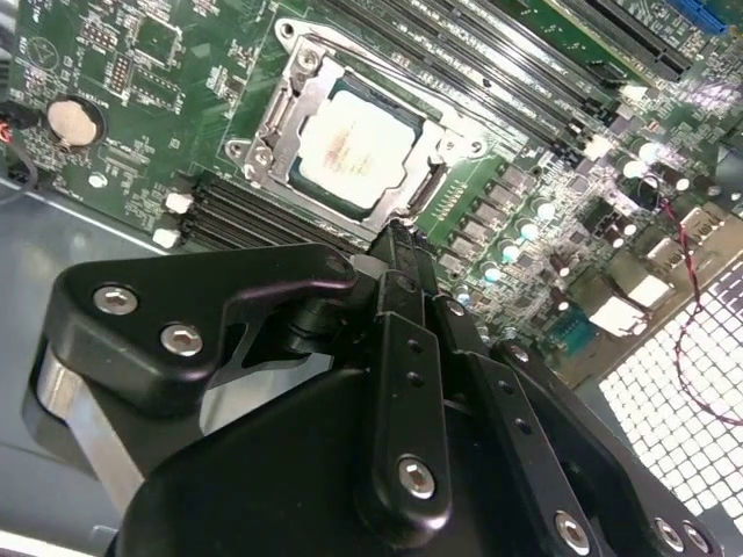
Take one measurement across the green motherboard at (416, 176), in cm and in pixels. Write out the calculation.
Actual size: about 31.2 cm
Opposite edges: (52, 176), (714, 176)
Apparent size = 714 - 52 = 662 px
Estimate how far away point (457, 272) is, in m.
0.243
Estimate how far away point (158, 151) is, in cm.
21.0
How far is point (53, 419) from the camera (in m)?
0.074
